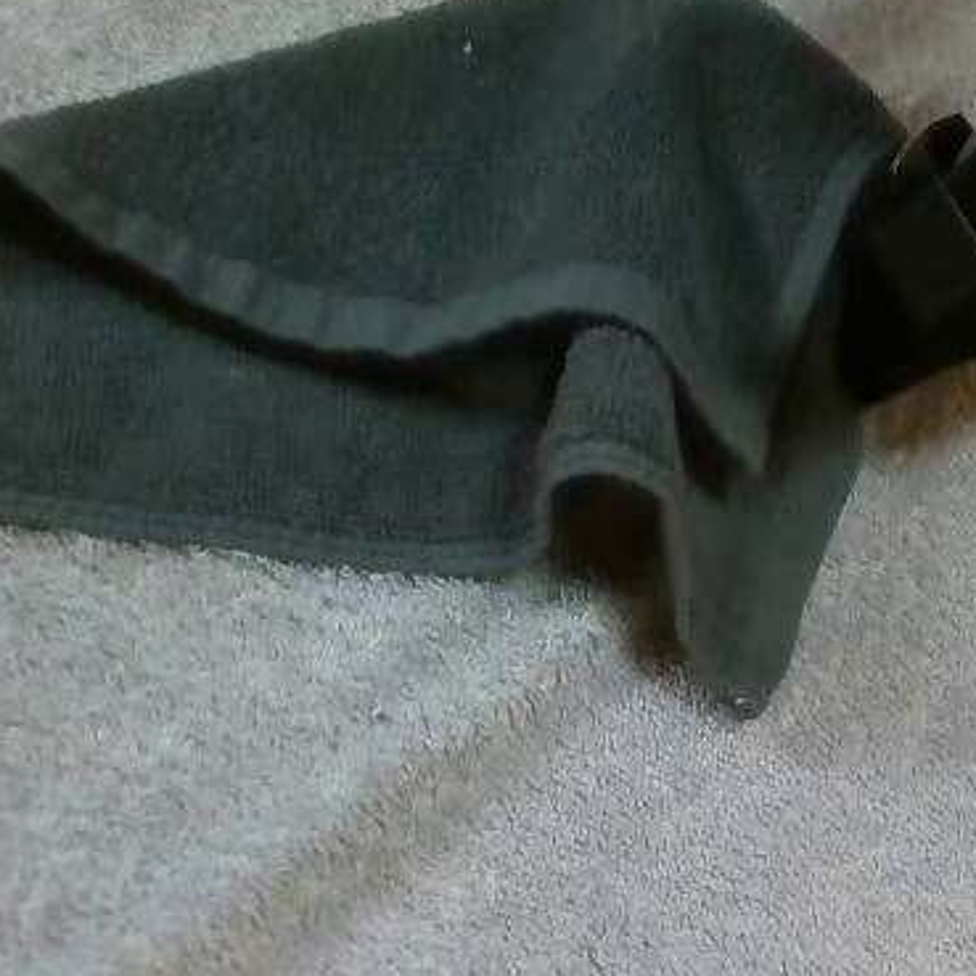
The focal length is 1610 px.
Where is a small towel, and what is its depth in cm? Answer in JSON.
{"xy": [334, 297], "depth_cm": 33.8}
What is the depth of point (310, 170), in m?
0.337
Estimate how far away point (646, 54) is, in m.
0.333
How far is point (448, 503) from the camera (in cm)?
33.8
